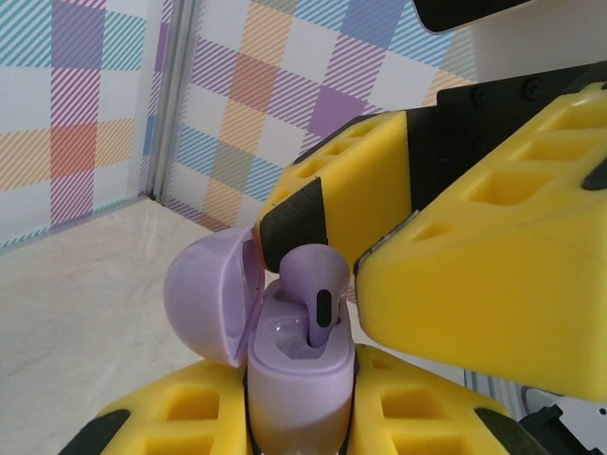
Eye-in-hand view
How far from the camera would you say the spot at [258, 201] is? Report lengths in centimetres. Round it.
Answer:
approximately 80 centimetres
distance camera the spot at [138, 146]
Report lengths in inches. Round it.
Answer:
approximately 30 inches
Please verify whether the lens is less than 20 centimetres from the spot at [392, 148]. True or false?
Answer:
true
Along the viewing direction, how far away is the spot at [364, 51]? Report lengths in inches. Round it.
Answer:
approximately 25 inches
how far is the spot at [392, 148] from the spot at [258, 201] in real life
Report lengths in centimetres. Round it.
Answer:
approximately 69 centimetres
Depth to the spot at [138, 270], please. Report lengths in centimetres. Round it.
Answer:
approximately 60 centimetres
